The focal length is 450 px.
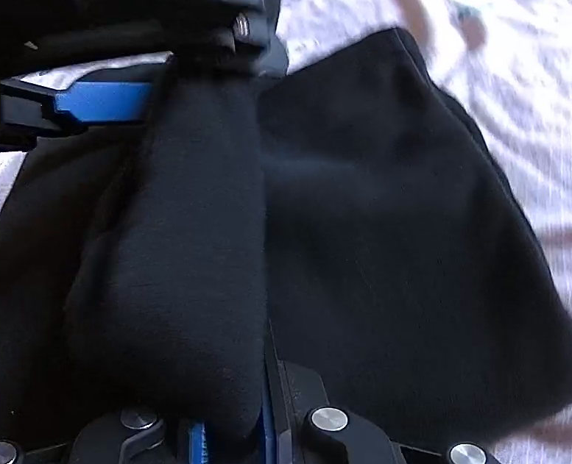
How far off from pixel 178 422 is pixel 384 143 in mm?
132

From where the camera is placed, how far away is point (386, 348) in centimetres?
11.7

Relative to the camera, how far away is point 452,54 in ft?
0.822

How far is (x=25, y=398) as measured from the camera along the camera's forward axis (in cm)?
11.3

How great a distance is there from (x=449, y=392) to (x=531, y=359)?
2.4 cm

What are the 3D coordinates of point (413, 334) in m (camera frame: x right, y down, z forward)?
(0.035, 0.028, 0.118)

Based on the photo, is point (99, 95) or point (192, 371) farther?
point (99, 95)

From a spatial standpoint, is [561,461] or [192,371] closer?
[192,371]

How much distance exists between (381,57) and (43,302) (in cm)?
18.8

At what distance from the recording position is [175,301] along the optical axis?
0.273ft

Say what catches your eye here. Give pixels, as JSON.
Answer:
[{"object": "garment", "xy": [384, 213]}]

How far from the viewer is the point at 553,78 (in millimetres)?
214

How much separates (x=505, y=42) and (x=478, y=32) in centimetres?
2.1

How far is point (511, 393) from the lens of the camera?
10.3 centimetres

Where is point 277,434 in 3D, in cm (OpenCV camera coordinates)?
(-0.1, 3.7, 7.7)

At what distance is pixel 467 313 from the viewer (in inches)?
4.68

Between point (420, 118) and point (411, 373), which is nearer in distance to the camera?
point (411, 373)

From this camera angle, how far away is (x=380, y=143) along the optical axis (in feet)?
0.574
